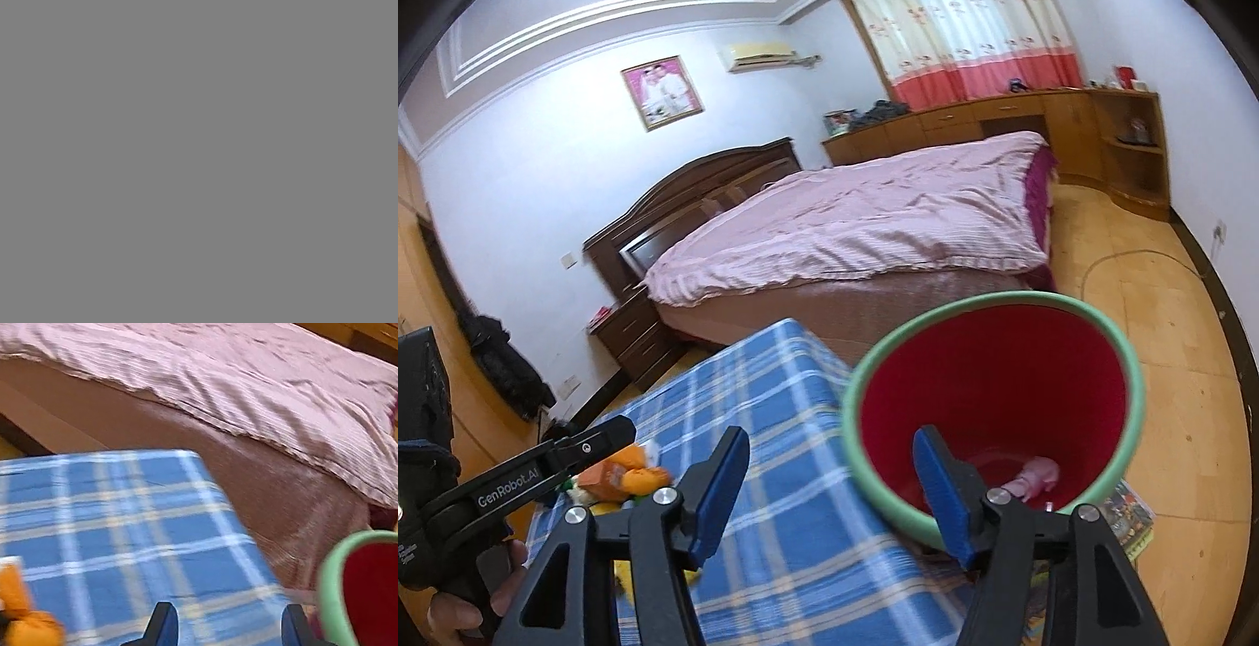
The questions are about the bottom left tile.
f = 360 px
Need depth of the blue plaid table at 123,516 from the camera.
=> 33.6 cm.
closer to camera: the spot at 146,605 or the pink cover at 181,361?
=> The spot at 146,605.
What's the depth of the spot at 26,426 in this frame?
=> 114.7 cm.
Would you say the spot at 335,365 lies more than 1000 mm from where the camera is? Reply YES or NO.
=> YES.
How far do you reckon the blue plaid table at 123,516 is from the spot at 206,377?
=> 59.8 cm.
